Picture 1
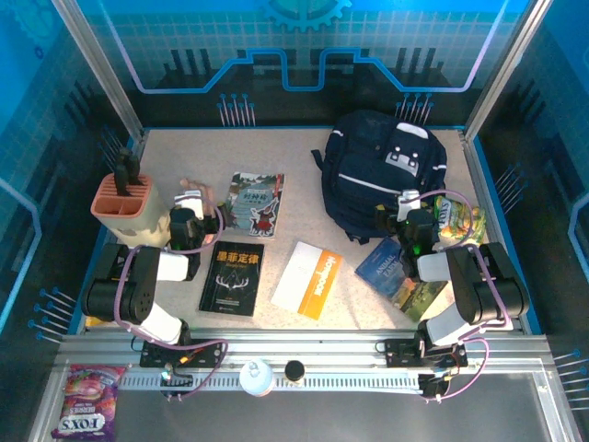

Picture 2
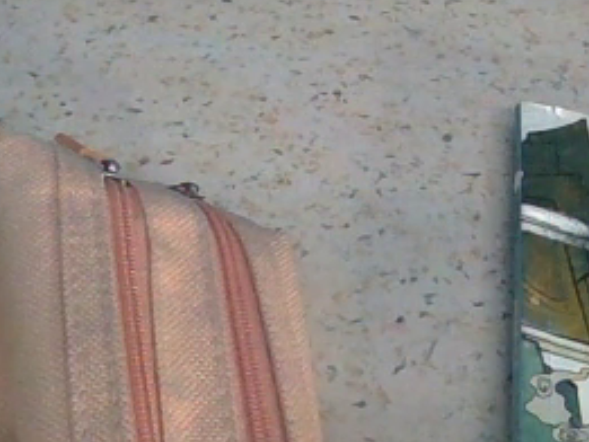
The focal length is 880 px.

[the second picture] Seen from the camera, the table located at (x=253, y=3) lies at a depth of 30.5 centimetres.
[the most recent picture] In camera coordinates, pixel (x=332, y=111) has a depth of 26.5 centimetres.
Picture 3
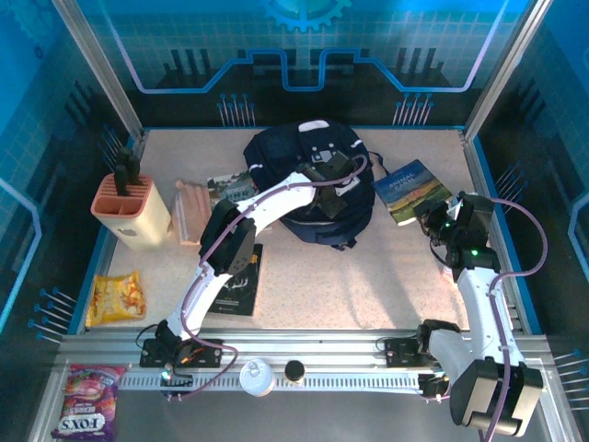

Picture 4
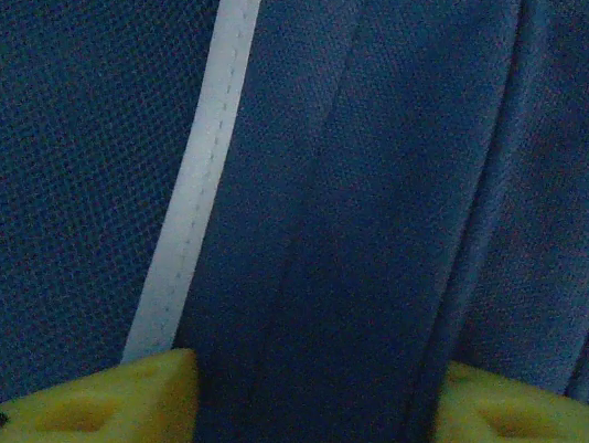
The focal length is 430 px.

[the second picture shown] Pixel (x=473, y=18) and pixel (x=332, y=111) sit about 7.5 centimetres from each other.
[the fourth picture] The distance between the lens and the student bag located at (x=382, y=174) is 7.9 centimetres.
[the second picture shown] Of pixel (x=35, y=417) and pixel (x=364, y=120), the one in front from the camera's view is pixel (x=35, y=417).
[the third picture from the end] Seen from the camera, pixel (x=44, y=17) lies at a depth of 29.3 centimetres.
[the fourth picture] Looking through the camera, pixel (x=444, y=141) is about 7.6 centimetres away.
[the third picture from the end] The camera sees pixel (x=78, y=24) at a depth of 29.1 centimetres.
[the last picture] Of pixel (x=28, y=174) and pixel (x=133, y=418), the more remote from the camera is pixel (x=28, y=174).
